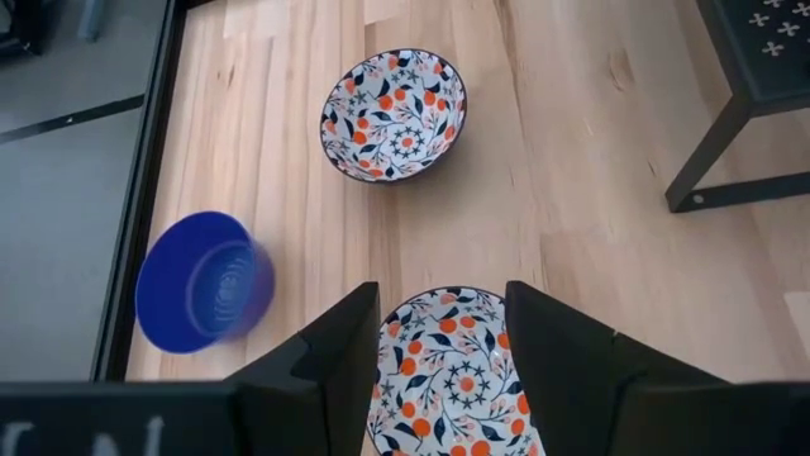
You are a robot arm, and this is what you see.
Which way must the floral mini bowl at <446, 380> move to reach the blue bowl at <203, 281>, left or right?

Left.

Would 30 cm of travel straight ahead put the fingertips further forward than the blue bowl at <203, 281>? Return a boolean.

True

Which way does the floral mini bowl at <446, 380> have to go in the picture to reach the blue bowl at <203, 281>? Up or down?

Up.

